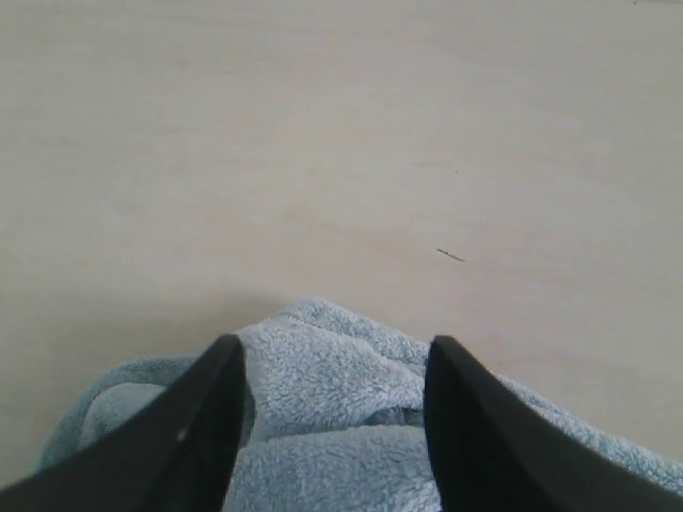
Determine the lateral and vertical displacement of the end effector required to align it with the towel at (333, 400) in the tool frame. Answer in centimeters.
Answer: 0.1 centimeters left / 7.5 centimeters down.
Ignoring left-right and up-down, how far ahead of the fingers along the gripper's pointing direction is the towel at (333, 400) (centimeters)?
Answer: 8.8 centimeters forward.
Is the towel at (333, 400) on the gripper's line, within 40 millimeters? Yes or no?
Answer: No.
